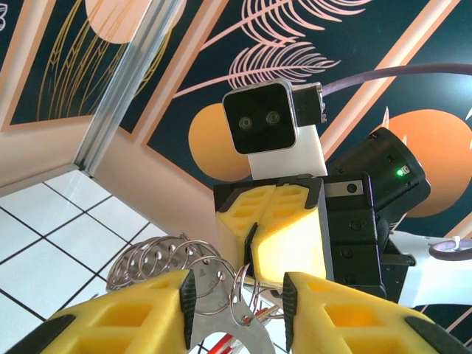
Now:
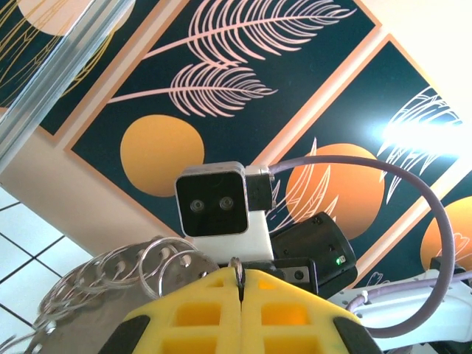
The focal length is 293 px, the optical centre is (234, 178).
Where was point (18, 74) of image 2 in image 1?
[98, 84]
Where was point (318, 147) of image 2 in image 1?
[391, 117]
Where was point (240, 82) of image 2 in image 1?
[299, 58]
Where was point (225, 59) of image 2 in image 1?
[281, 36]
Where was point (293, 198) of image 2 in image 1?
hidden
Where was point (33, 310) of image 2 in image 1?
hidden
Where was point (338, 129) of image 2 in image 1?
[415, 94]
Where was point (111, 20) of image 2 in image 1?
[168, 17]
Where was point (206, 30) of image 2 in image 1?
[259, 9]
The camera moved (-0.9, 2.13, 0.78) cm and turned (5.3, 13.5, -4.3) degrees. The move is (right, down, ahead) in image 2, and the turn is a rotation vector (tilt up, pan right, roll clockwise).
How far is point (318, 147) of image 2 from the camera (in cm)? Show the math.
In image 1: (391, 117)
Lens distortion: small
Corrected for the turn = (391, 117) rotated by (-5.3, -13.5, 4.3) degrees = (312, 157)
Shift in y = 157 − 147 = 10 px
Pixels from centre = 157 − 178 = -21 px
Depth = (focal length × move down − pixels from centre × move ahead) ÷ shift = (293 × 2.13 − (-21) × 0.78) ÷ 10 = (624.09 − (-16.38)) ÷ 10 = 640.47 ÷ 10 = 64.0 cm
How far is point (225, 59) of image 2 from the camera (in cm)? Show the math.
In image 1: (281, 36)
Lens distortion: small
Corrected for the turn = (281, 36) rotated by (-5.3, -13.5, 4.3) degrees = (220, 71)
Shift in y = 71 − 59 = 12 px
Pixels from centre = 71 − 178 = -107 px
Depth = (focal length × move down − pixels from centre × move ahead) ÷ shift = (293 × 2.13 − (-107) × 0.78) ÷ 12 = (624.09 − (-83.46)) ÷ 12 = 707.55 ÷ 12 = 59.0 cm
